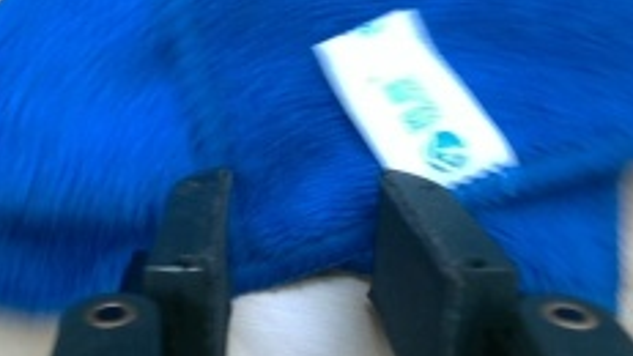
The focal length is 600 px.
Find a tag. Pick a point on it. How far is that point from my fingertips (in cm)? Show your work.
Where the fingertips would meet: pixel (297, 225), depth ≈ 11.2 cm
Tag: pixel (431, 132), depth ≈ 9.6 cm
Forward = object depth - fingertip depth = 9.6 - 11.2 = -1.6 cm
Right of the fingertips ≈ 2.0 cm
Down from the fingertips ≈ -1.6 cm
Total distance = √(forward² + right² + down²) = √((-1.6)² + 2.0² + (-1.6)²) = 3.0 cm
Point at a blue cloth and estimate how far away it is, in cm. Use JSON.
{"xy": [132, 78], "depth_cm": 9.8}
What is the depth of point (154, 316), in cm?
6.8
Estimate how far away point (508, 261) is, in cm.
7.1
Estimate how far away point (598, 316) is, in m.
0.067
